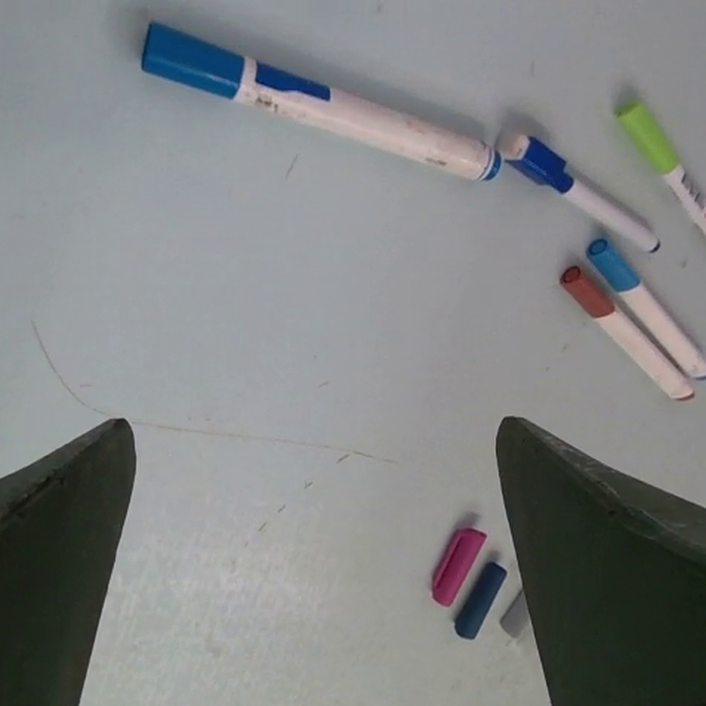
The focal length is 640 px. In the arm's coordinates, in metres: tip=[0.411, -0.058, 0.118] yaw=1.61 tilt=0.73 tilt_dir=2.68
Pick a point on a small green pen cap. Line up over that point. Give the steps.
Small green pen cap: pixel (637, 119)
Going straight down, the gripper lands at: (207, 337)
Error right in the image ≈ 0.199 m
Error up in the image ≈ 0.087 m
Image right, in the arm's axes = (cos(yaw), sin(yaw)) = (cos(1.61), sin(1.61)) = (-0.039, 0.999)
Image up, in the arm's axes = (-sin(yaw), cos(yaw)) = (-0.999, -0.039)
Move = error right × image right + error up × image up = 0.199 × (-0.039, 0.999) + 0.087 × (-0.999, -0.039) = (-0.095, 0.195) m
Target = tip + move = (0.411, -0.058) + (-0.095, 0.195) = (0.316, 0.137) m
Length of the move = √((-0.095)² + 0.195²) = 0.217 m
Lined up to begin with (within 0.02 m)? 0.217 ≥ 0.02, so no
